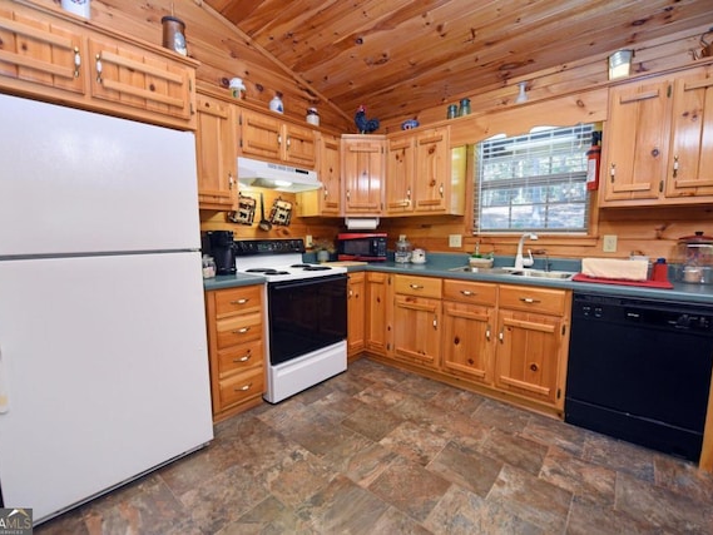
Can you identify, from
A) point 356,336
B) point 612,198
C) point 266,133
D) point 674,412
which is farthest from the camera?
point 356,336

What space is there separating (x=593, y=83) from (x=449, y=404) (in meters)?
2.53

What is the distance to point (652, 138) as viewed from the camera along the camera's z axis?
6.39 ft

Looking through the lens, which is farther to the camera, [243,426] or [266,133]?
[266,133]

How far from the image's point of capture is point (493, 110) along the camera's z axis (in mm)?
2565

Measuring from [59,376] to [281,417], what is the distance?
1.23 metres

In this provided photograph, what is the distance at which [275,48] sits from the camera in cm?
279

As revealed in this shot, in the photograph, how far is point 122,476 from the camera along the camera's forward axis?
150 centimetres

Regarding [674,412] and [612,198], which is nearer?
[674,412]

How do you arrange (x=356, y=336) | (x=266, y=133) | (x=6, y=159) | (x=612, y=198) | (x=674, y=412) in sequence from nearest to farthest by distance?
1. (x=6, y=159)
2. (x=674, y=412)
3. (x=612, y=198)
4. (x=266, y=133)
5. (x=356, y=336)

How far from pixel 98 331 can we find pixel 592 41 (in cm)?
345

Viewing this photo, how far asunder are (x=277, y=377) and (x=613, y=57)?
3172 millimetres

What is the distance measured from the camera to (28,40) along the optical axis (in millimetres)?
1246

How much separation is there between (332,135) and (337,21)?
877 millimetres

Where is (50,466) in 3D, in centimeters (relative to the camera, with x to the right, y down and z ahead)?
(-128, 83, 131)

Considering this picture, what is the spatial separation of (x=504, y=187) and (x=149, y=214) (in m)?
2.72

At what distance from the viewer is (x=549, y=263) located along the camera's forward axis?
8.38ft

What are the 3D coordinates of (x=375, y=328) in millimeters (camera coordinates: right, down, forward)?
(176, 585, 3018)

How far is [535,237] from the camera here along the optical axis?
2.49 metres

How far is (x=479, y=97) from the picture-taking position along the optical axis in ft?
9.34

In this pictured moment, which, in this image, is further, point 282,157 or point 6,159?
point 282,157

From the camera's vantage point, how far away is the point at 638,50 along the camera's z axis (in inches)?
84.7

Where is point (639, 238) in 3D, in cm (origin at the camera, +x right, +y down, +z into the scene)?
(197, -20, 223)
